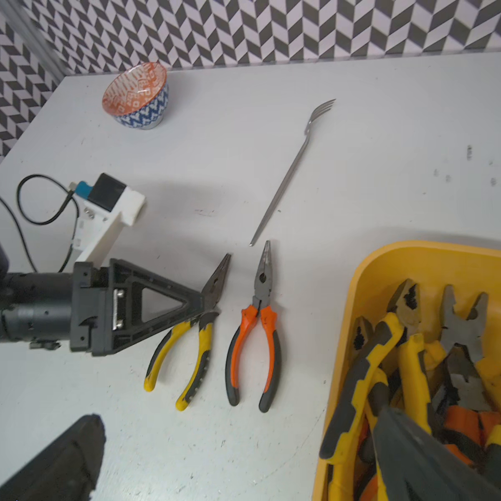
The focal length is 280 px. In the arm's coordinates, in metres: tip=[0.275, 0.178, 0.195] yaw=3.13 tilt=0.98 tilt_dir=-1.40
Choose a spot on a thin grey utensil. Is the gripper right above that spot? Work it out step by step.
Thin grey utensil: at (327, 105)
Going straight down, the gripper lands at: (277, 422)
Offset right in the picture ≈ 0.104 m
Offset up in the picture ≈ 0.378 m
Picture right, in the arm's axes = (cos(yaw), sin(yaw)) = (cos(3.13), sin(3.13)) = (-1.000, 0.012)
Picture up, in the arm's axes = (-sin(yaw), cos(yaw)) = (-0.012, -1.000)
Move = offset right × picture right + offset up × picture up = 0.104 × (-1.000, 0.012) + 0.378 × (-0.012, -1.000) = (-0.109, -0.377) m
Target = tip + move = (0.275, 0.178) + (-0.109, -0.377) = (0.166, -0.199) m
Distance to move = √((-0.109)² + (-0.377)²) = 0.392 m
Lined up (within 0.02 m)? 0.392 ≥ 0.02, so no
